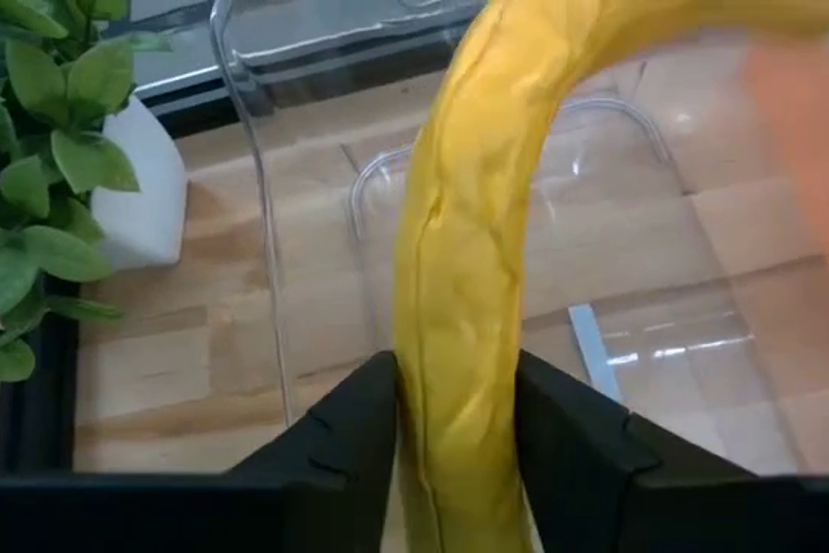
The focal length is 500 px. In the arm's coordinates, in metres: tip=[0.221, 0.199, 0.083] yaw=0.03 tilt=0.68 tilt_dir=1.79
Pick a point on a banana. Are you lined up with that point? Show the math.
Banana: at (468, 292)
Spot straight below the gripper: (453, 367)
Error right in the picture ≈ 0.005 m
Error up in the picture ≈ 0.009 m
Picture right, in the arm's axes = (cos(yaw), sin(yaw)) = (cos(0.03), sin(0.03)) = (1.000, 0.030)
Picture up, in the arm's axes = (-sin(yaw), cos(yaw)) = (-0.030, 1.000)
Move = error right * picture right + error up * picture up = 0.005 * (1.000, 0.030) + 0.009 * (-0.030, 1.000) = (0.005, 0.009) m
Target = tip + move = (0.221, 0.199) + (0.005, 0.009) = (0.226, 0.208) m
Distance to move = sqrt(0.005^2 + 0.009^2) = 0.010 m
Lined up (within 0.02 m)? 0.010 < 0.02, so yes
